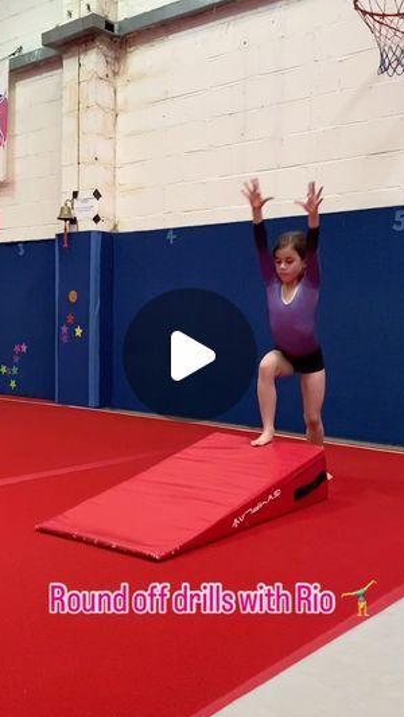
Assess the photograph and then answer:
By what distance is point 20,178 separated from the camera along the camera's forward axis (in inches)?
289

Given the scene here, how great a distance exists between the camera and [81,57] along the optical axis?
21.3 feet

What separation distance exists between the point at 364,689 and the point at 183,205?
16.2 feet

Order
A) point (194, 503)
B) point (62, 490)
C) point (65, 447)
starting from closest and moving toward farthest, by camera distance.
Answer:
point (194, 503), point (62, 490), point (65, 447)

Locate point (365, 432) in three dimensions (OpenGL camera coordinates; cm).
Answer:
(113, -51, -501)

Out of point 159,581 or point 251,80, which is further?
point 251,80

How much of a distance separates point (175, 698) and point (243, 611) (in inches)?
21.0

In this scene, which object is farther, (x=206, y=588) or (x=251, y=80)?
(x=251, y=80)

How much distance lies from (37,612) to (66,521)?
745 mm

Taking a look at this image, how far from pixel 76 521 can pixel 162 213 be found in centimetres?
395

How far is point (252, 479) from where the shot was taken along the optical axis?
2948mm

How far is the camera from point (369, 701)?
5.03 ft

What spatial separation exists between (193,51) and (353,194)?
6.68 feet

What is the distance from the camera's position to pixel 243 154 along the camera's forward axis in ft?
18.7

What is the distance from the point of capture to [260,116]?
18.4ft

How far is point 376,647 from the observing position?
5.88 ft

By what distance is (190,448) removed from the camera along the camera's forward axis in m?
3.40

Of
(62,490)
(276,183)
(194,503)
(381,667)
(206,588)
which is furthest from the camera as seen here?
(276,183)

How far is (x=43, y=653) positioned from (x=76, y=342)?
489cm

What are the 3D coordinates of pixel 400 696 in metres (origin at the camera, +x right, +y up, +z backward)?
(0.43, -0.73, -1.56)

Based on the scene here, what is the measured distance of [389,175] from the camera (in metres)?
4.93

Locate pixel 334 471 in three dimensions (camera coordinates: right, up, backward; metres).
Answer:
(0.73, -0.63, -4.00)

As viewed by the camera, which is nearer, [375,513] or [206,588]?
[206,588]
